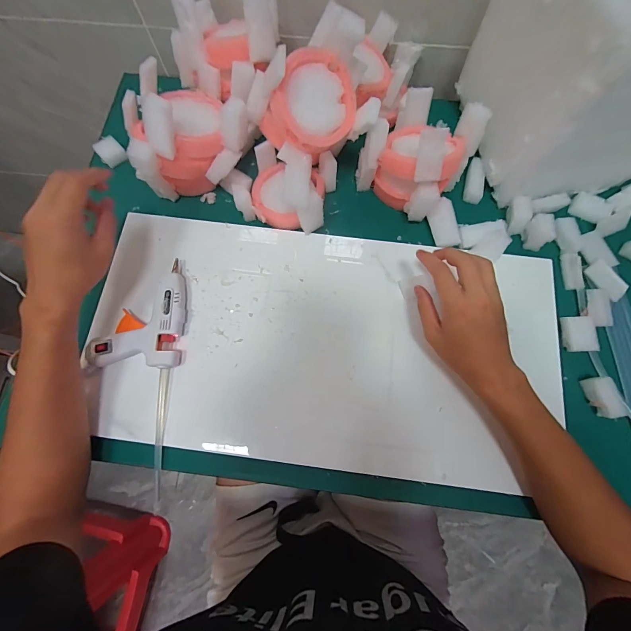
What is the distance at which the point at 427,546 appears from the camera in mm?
461

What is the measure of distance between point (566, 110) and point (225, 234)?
419 millimetres

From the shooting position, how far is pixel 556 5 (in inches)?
12.25

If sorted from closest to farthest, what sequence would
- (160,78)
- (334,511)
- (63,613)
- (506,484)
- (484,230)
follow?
(63,613) < (506,484) < (484,230) < (334,511) < (160,78)

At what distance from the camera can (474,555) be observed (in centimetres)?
101.0

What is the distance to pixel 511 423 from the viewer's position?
32.0cm

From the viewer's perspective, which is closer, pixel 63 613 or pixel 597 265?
pixel 63 613

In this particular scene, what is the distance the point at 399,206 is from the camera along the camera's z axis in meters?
0.458

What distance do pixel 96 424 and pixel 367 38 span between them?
0.632 metres

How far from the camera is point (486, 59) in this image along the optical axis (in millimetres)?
429

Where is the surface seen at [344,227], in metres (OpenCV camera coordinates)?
(0.043, -0.128, 0.466)

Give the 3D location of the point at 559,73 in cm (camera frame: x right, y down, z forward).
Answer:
(24.6, -24.5, 32.3)

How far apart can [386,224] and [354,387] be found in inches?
9.44

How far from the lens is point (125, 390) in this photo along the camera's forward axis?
0.395 meters

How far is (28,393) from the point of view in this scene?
0.310m

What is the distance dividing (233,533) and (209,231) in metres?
0.436

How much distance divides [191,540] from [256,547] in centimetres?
81.8

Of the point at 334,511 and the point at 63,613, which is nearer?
the point at 63,613

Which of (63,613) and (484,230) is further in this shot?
(484,230)

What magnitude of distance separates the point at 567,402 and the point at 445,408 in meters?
0.151

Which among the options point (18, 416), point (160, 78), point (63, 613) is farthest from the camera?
point (160, 78)

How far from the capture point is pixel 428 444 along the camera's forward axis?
37.5cm

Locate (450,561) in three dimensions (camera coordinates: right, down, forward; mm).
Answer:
(426, 775, 1010)
